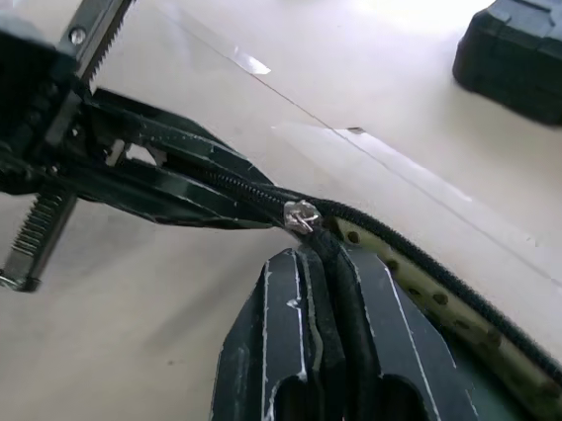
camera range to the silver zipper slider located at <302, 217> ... 104 millimetres
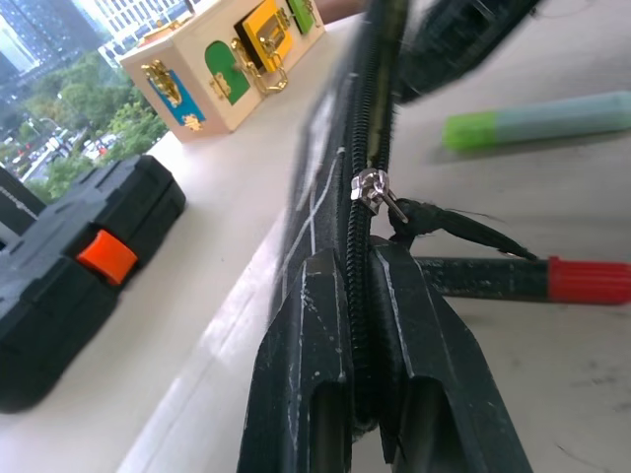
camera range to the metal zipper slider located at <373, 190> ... 87 millimetres
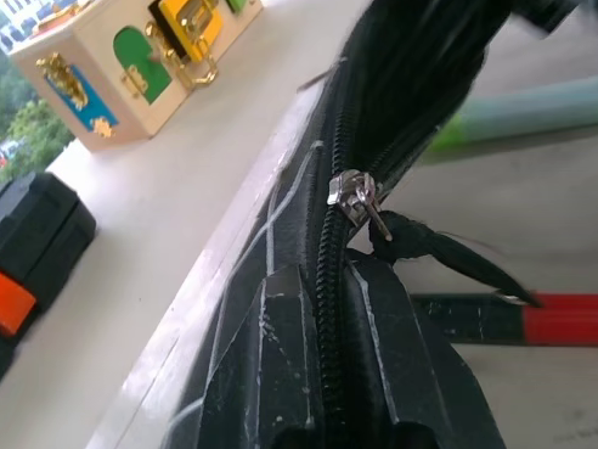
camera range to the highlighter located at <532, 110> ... 234 millimetres
